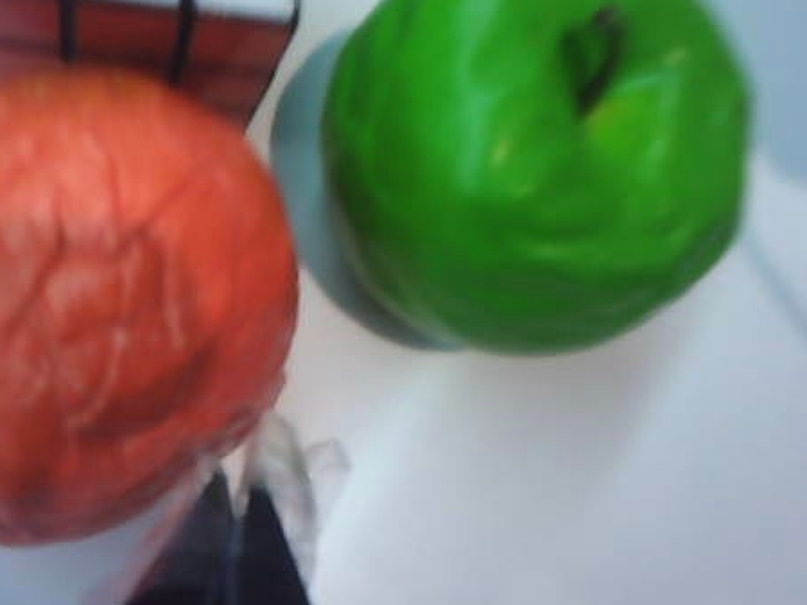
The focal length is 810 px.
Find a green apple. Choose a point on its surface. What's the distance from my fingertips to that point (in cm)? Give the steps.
Where the fingertips would meet: at (233, 512), depth ≈ 9.5 cm
Green apple: at (540, 130), depth ≈ 12.8 cm
Ahead = object depth − fingertip depth = 12.8 − 9.5 = 3.3 cm
Right of the fingertips ≈ 4.5 cm
Down from the fingertips ≈ -4.7 cm
Straight-line distance = √(ahead² + right² + down²) = √(3.3² + 4.5² + (-4.7)²) = 7.3 cm
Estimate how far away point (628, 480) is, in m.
0.191
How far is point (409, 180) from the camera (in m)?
0.134
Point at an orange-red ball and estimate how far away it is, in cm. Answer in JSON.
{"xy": [67, 311], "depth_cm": 10.5}
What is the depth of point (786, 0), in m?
0.248
